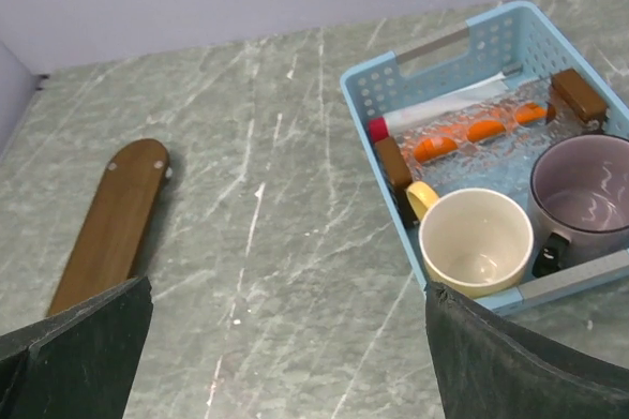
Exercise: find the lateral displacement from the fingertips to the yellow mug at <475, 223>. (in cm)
Right: 14.4cm
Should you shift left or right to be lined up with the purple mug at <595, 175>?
Right
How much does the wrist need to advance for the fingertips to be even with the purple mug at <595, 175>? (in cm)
21.0cm
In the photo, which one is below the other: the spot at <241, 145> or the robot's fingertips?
The robot's fingertips
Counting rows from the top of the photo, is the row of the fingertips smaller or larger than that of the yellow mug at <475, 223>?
Larger
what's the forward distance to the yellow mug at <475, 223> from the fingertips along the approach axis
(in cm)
16.3cm
